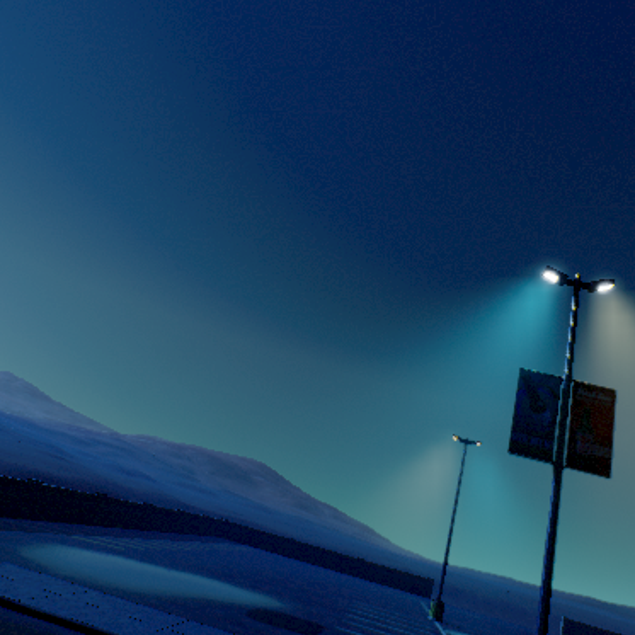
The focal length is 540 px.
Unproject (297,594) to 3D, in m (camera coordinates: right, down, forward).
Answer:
(-0.61, 11.89, 24.54)

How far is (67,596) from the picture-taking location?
12.3 m

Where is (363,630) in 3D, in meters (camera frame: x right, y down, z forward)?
(1.79, 10.77, 19.48)

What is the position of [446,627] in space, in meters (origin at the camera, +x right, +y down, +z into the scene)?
(6.84, 15.66, 28.13)

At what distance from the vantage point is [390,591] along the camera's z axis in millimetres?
43024

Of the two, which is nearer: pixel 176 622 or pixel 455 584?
pixel 176 622

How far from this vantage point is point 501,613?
53067 mm

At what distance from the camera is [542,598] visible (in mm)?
10939

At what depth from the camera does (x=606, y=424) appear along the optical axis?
39.6 ft

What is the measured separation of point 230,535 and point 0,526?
33543mm

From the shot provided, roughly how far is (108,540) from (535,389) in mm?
20767

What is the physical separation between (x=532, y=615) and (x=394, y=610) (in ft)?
108

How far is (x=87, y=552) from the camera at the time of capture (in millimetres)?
20380

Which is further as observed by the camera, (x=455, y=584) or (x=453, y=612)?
(x=455, y=584)

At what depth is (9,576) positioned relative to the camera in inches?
505

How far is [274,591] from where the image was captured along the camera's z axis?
2364 centimetres

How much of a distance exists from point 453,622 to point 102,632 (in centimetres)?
2737

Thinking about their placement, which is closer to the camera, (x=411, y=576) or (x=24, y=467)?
(x=24, y=467)

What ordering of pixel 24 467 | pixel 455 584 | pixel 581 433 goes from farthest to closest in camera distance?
pixel 455 584
pixel 24 467
pixel 581 433

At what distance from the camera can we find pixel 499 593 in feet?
213

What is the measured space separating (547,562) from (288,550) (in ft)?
141

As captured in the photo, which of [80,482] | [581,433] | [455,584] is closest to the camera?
[581,433]

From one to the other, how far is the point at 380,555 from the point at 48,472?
54.5m
